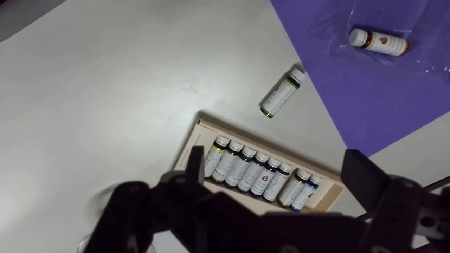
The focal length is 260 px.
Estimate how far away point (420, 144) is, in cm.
46.2
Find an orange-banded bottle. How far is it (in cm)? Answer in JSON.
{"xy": [386, 44], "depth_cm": 35.0}
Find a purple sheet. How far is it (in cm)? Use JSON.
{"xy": [365, 112], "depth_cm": 42.2}
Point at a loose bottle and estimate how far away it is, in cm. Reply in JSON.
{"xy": [281, 95], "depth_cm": 37.3}
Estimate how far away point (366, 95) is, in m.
0.408
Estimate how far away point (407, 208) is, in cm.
9.1
